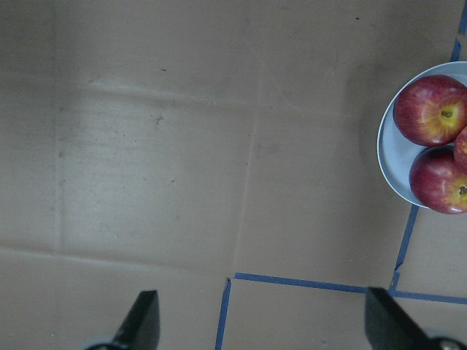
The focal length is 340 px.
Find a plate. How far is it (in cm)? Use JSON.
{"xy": [398, 152], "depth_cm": 43.5}
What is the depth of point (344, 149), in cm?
44.0
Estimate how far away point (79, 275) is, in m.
0.486
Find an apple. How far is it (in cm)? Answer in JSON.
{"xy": [430, 109], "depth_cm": 35.7}
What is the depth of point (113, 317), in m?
0.503
